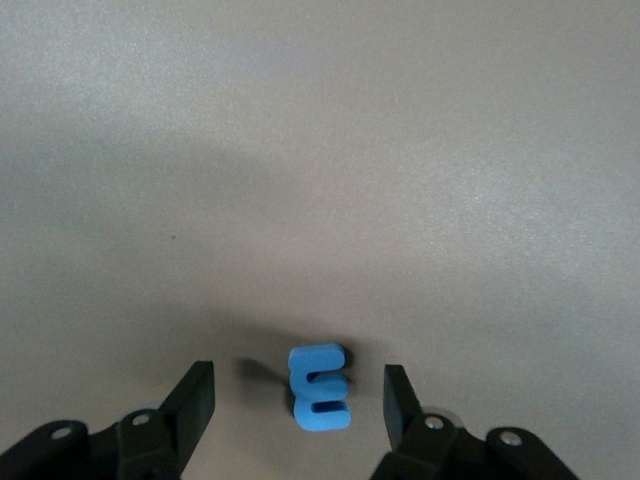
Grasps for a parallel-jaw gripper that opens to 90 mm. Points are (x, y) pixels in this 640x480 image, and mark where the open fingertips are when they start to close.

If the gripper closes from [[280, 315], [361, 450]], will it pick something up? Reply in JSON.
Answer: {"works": true}

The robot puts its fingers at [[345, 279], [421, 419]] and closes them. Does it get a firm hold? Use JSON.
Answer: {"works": false, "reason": "misses"}

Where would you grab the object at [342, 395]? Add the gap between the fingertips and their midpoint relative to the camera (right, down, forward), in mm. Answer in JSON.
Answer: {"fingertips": [[266, 391], [371, 379]], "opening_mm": 46, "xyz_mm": [-2, 62, 170]}

